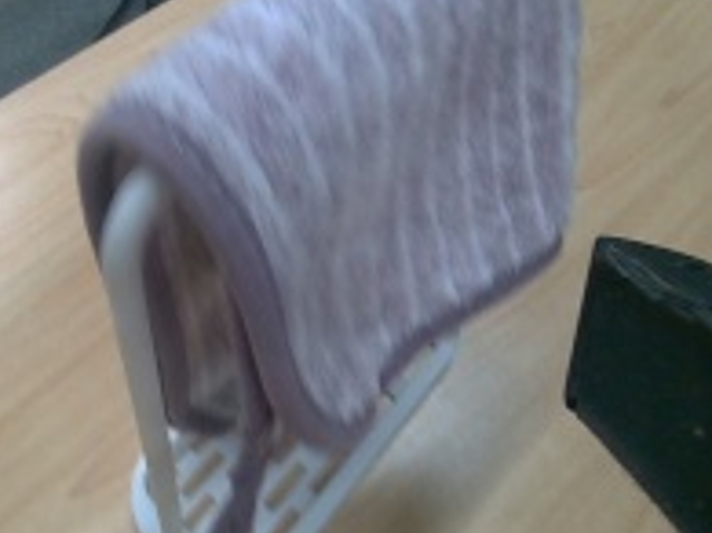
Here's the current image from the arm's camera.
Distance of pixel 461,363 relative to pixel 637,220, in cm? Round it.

about 12 cm

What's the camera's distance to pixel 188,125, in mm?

about 152 mm

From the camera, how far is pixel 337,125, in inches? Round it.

about 7 in

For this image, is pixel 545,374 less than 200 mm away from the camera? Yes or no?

no

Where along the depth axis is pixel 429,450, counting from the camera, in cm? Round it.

about 32 cm

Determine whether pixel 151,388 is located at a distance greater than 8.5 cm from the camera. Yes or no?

yes

